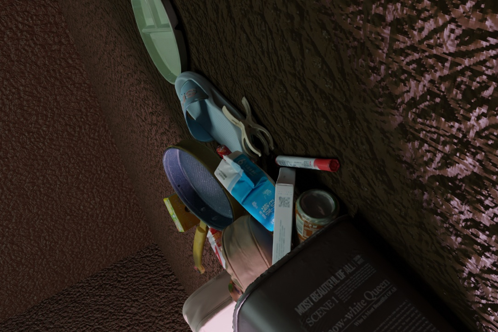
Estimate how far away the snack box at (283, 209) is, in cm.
60.7
